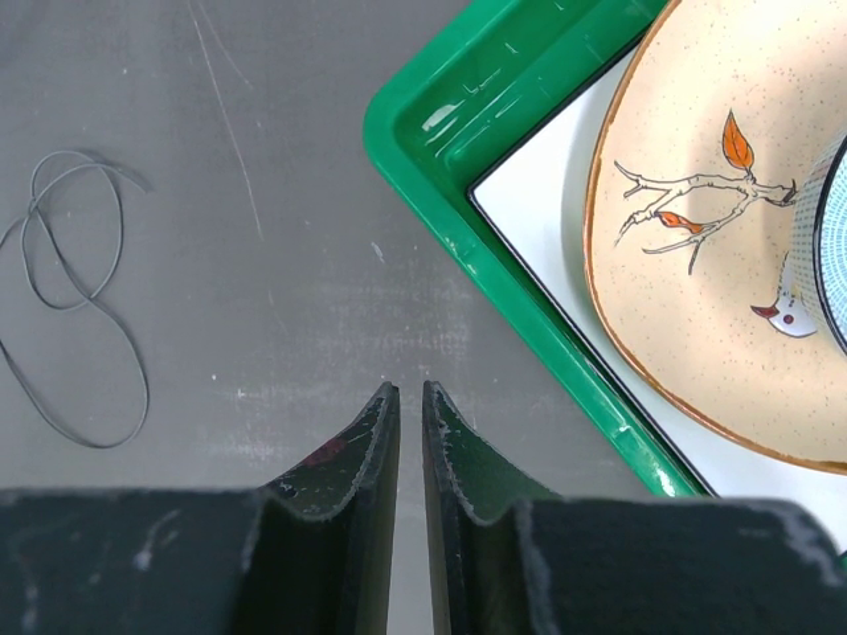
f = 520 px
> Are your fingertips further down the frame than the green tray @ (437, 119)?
yes
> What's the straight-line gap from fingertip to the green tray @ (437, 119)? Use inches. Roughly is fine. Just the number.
5
